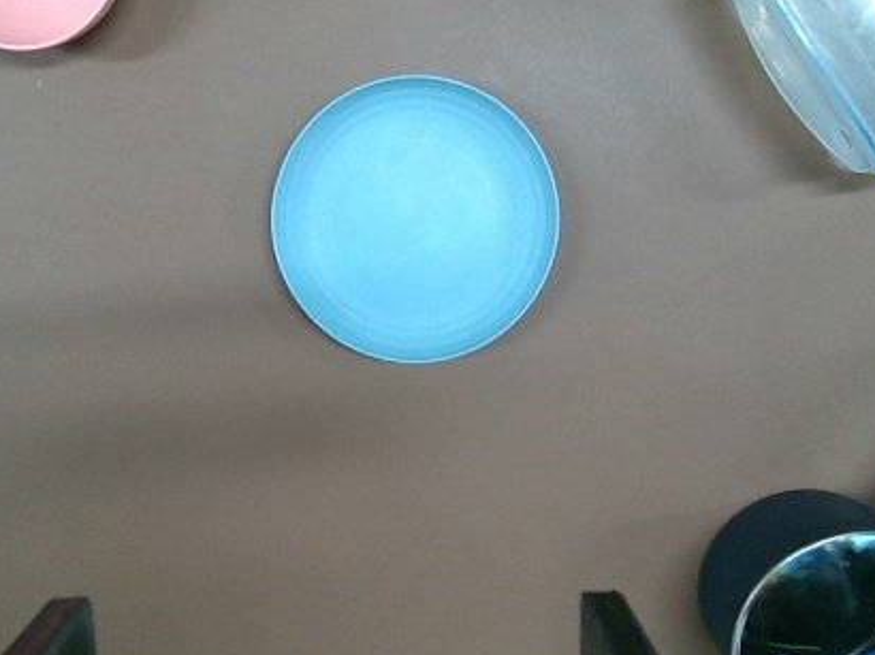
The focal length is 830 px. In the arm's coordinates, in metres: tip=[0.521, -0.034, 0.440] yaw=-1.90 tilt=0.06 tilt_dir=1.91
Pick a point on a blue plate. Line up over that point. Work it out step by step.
Blue plate: at (415, 218)
Going straight down, the gripper lands at: (404, 293)
Gap right in the picture ≈ 0.009 m
Gap up in the picture ≈ 0.054 m
Picture right, in the arm's axes = (cos(yaw), sin(yaw)) = (cos(-1.90), sin(-1.90)) = (-0.323, -0.946)
Picture up, in the arm's axes = (-sin(yaw), cos(yaw)) = (0.946, -0.323)
Move = gap right × picture right + gap up × picture up = 0.009 × (-0.323, -0.946) + 0.054 × (0.946, -0.323) = (0.048, -0.026) m
Goal = tip + move = (0.521, -0.034) + (0.048, -0.026) = (0.569, -0.060) m
Distance to move = √(0.048² + (-0.026)²) = 0.055 m
Lined up to begin with (within 0.02 m)? 0.055 ≥ 0.02, so no
